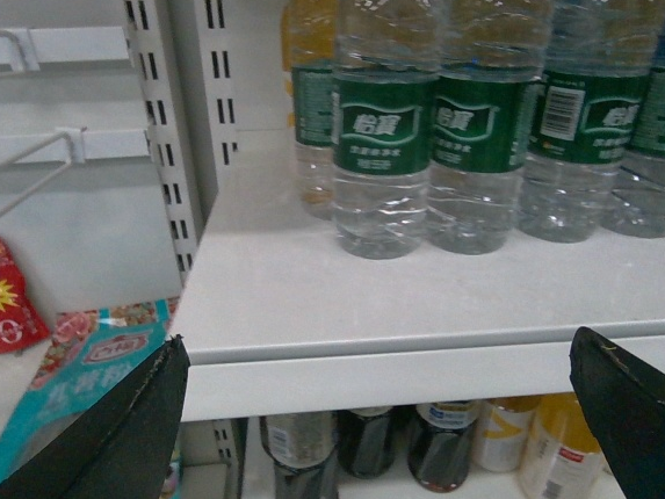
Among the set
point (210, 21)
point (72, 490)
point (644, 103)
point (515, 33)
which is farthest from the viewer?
point (210, 21)

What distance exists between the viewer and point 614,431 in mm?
86

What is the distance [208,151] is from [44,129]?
172 millimetres

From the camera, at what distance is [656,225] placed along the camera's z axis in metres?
0.338

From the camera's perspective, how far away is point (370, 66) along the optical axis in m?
0.262

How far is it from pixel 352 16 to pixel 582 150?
0.555ft

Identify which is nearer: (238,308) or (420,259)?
(238,308)

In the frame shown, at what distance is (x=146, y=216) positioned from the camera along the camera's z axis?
22.59 inches

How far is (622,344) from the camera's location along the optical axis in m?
0.255

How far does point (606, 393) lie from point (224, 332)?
205mm

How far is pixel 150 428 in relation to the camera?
0.081 meters

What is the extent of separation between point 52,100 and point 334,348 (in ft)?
1.416

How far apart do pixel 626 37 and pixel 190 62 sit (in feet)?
1.390

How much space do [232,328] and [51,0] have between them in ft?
1.319

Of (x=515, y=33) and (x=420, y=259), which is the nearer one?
(x=515, y=33)

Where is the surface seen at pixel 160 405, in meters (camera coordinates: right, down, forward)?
(-0.031, 0.029, 0.085)

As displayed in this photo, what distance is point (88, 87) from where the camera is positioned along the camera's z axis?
488 millimetres

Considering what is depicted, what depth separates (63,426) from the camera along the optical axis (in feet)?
1.475

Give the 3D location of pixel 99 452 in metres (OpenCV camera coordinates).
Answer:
(-0.034, 0.030, 0.068)

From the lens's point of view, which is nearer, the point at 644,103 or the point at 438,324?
the point at 438,324

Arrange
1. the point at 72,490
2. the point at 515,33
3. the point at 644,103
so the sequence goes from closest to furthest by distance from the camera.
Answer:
the point at 72,490
the point at 515,33
the point at 644,103

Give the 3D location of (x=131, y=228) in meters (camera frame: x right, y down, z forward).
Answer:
(-0.248, -0.026, 0.578)

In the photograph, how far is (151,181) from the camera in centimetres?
55.3
